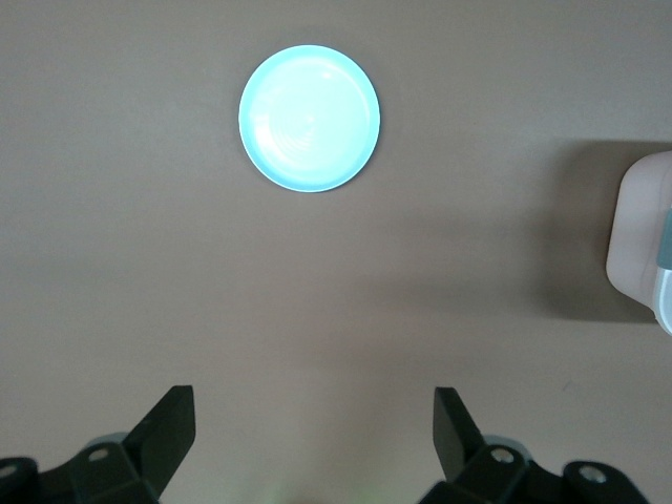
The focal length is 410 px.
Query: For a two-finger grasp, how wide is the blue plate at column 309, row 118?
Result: 185 mm
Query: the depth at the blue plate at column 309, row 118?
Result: 546 mm
